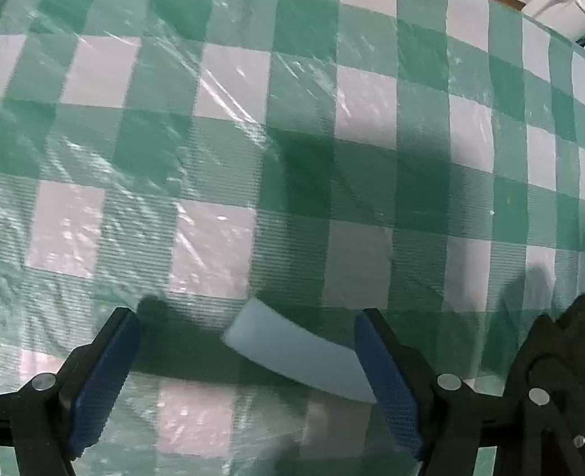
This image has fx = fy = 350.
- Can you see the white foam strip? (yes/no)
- Yes
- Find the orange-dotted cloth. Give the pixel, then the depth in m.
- I don't see any orange-dotted cloth in this image.
